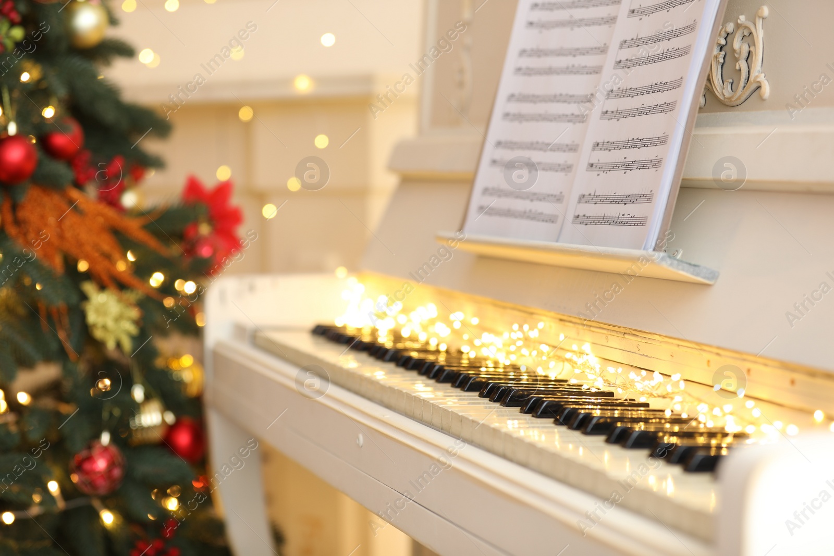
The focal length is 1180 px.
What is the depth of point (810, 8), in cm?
180.4
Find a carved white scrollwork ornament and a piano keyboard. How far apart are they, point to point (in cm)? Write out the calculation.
Carved white scrollwork ornament: pixel (743, 62), depth ≈ 190.0 cm
Piano keyboard: pixel (535, 419), depth ≈ 180.9 cm
Difference in the image plane ≈ 66.2 cm
Depth difference = 190.0 − 180.9 = 9.1 cm
Total distance = √(difference in the image plane² + depth difference²) = √(66.2² + 9.1²) = 66.8 cm
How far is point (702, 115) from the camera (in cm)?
197.4
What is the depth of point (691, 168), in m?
1.94
